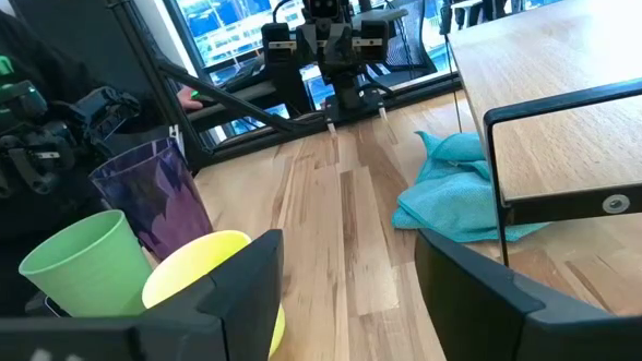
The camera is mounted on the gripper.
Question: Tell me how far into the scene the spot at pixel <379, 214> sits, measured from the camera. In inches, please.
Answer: 16.5 inches

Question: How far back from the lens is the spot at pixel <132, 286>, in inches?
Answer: 12.4 inches

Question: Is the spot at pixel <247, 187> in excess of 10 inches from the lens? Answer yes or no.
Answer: yes

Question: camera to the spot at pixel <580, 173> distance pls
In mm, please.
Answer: 132 millimeters

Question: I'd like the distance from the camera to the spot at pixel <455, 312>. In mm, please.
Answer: 81 millimeters

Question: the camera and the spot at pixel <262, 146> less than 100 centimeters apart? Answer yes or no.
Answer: yes

